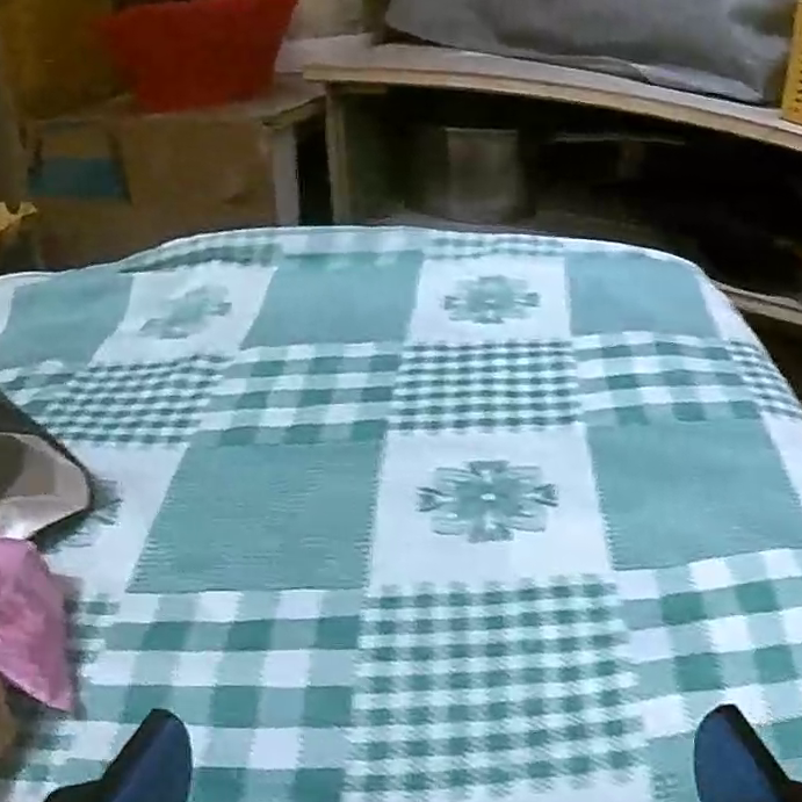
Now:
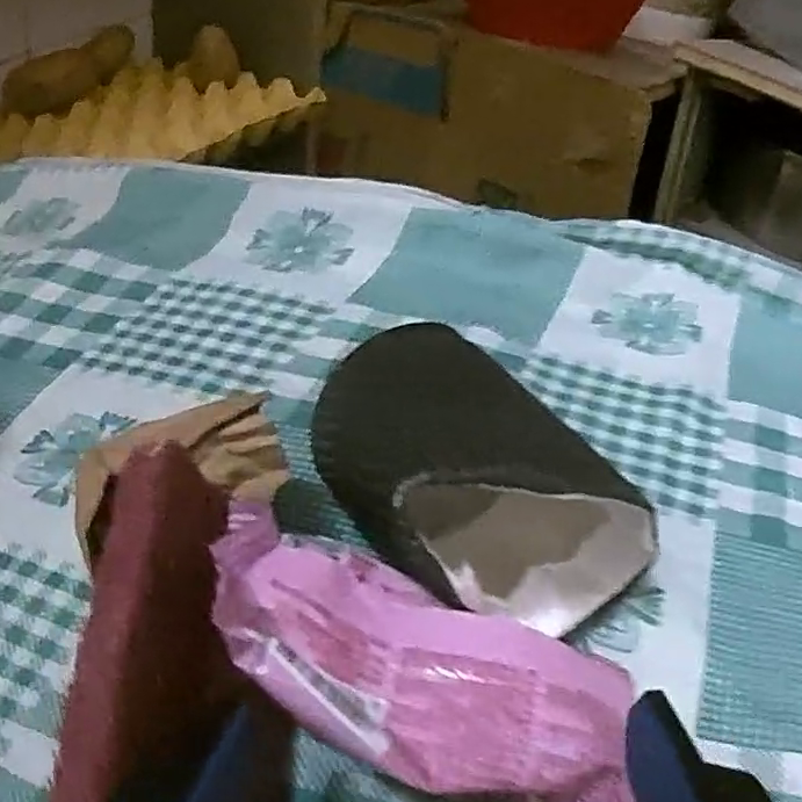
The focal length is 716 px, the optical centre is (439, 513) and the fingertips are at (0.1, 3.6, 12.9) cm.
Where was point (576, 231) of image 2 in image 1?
[130, 264]
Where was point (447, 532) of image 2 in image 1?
out of view
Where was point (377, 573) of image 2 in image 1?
out of view
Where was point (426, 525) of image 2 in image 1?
out of view
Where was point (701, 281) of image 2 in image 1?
[238, 266]
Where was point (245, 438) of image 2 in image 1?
out of view
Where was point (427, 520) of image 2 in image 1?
out of view
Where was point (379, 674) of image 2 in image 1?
out of view
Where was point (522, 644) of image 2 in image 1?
out of view
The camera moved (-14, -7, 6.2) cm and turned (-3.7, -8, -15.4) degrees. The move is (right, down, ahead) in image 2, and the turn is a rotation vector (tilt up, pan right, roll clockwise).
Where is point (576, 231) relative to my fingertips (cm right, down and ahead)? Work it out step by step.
Same point in image 1: (130, 264)
Lens distortion: too large to triangulate
Depth by eye ~ 31.1 cm
Right of the camera ~ 6.4 cm
Down from the camera ~ -13.1 cm
Offset = (right, down, depth) - fingertips = (6.4, -13.1, 31.1) - (0.1, 3.6, 12.9) = (6.3, -16.7, 18.2) cm
Between the fingers? no
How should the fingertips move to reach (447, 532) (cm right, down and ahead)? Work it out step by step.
Same point in image 1: out of view, so can't triangulate
Depth by eye ~ 14.4 cm
Right of the camera = (x - centre x) * depth / focal length = (447 - 439) * 14.4 / 716 = 0.2 cm
Down from the camera = (y - centre y) * depth / focal length = (532 - 513) * 14.4 / 716 = 0.4 cm
Offset = (right, down, depth) - fingertips = (0.2, 0.4, 14.4) - (0.1, 3.6, 12.9) = (0.1, -3.2, 1.5) cm
Between the fingers? no
